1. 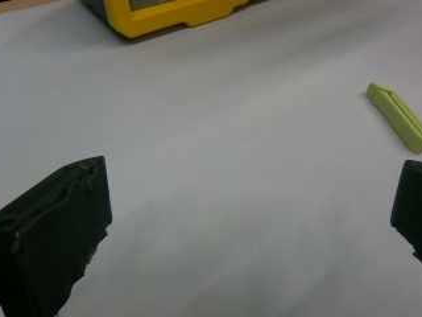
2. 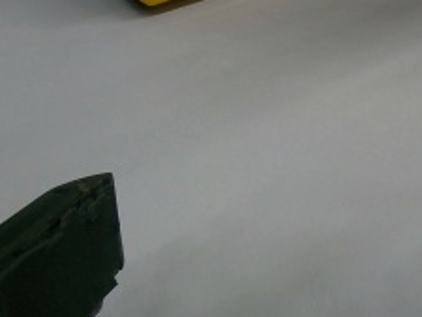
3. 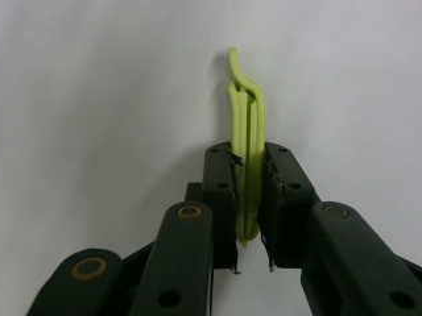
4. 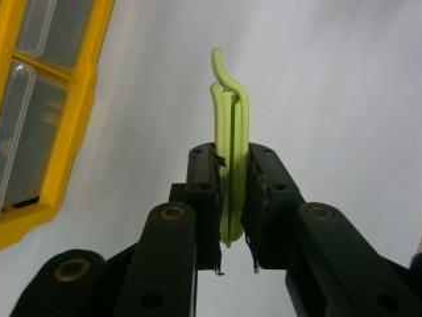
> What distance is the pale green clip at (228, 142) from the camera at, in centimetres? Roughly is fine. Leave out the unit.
10
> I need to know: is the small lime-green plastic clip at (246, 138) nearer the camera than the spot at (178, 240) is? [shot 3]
No.
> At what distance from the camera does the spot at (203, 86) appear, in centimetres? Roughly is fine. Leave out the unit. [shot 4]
28
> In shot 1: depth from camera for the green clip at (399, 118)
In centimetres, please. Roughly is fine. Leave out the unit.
19
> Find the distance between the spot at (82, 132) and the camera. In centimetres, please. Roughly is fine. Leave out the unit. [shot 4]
28
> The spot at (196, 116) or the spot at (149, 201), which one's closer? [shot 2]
spot at (149, 201)
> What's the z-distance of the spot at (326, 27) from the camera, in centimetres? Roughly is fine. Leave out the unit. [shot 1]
29
